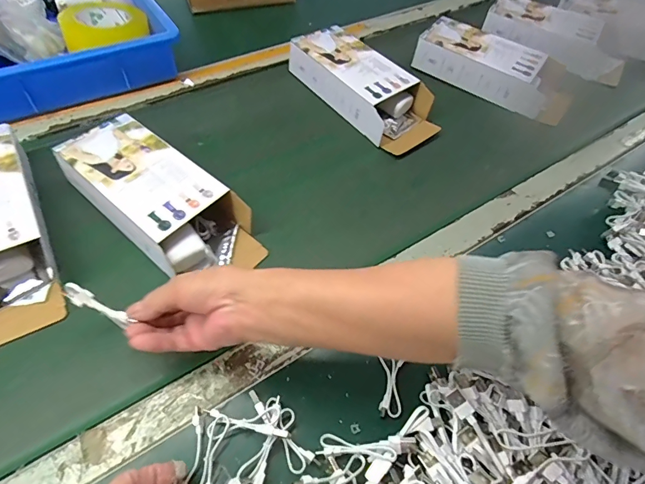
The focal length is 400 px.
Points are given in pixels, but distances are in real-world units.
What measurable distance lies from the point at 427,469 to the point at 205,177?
358mm

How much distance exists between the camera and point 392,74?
1.934 feet

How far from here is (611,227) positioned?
0.48 m

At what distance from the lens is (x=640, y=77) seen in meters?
0.70

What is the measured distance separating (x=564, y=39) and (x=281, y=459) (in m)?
0.80

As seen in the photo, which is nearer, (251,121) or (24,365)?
(24,365)

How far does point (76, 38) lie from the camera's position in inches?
24.04

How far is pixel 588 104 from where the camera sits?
64.6cm

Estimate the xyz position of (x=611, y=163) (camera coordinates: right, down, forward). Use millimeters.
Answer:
(406, -110, 564)

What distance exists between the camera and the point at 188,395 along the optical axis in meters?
0.36

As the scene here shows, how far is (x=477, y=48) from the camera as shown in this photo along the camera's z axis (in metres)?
0.65

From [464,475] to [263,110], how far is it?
0.51 metres

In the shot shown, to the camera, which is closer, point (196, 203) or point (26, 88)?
point (196, 203)

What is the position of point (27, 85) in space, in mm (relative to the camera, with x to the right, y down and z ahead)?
(-381, -202, 518)

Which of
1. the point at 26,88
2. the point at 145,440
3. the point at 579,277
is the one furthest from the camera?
the point at 26,88

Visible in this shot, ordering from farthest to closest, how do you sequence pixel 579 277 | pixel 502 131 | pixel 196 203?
1. pixel 502 131
2. pixel 196 203
3. pixel 579 277

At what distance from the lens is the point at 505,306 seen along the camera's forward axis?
259mm

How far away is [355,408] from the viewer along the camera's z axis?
0.36 metres

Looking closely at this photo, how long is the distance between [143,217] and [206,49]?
50.4 cm

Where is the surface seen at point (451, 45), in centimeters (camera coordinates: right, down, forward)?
(20.7, -31.4, 64.3)

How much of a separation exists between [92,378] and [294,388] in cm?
18.6

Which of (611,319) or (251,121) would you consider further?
(251,121)

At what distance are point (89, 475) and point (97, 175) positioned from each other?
11.53 inches
